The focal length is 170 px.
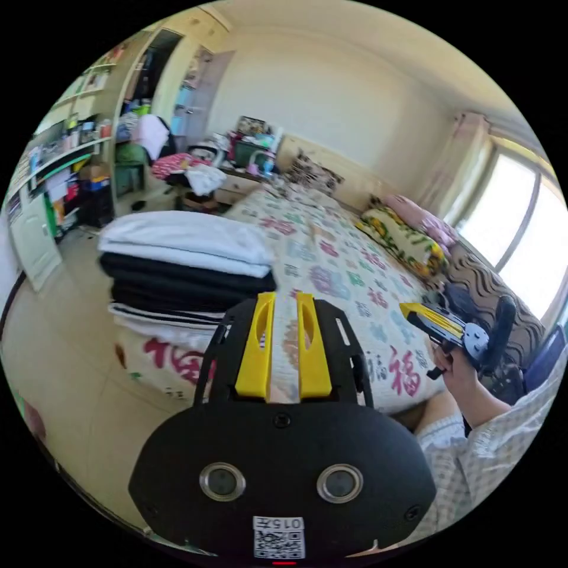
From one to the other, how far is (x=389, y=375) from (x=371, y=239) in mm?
1620

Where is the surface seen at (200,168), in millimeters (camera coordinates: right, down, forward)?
(-734, -1019, 1072)

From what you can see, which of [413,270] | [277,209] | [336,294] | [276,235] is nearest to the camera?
[336,294]

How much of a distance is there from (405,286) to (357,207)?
1895 millimetres

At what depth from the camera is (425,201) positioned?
6.042ft

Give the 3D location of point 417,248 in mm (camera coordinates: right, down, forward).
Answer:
(1319, -416, 1346)

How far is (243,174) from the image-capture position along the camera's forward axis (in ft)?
6.046

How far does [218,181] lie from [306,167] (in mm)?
1293

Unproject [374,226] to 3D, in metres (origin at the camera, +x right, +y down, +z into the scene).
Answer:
(1.064, -0.769, 1.783)

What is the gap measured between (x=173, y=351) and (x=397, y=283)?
4.260 ft

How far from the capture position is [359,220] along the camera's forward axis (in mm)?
2094

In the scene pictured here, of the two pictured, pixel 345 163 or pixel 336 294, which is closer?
pixel 336 294

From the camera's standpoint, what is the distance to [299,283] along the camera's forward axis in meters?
0.624

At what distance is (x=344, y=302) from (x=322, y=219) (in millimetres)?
1050

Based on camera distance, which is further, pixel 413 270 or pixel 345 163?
pixel 345 163

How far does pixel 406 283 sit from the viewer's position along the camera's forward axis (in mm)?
1148

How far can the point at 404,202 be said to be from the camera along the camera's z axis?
164.3 cm

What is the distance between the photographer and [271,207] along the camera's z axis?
1.198 m

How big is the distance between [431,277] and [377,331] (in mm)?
1541

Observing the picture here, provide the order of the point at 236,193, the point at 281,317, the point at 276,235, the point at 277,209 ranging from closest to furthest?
the point at 281,317 → the point at 276,235 → the point at 277,209 → the point at 236,193

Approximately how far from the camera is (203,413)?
46 mm

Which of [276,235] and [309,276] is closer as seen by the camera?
[309,276]

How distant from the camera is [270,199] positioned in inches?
54.40
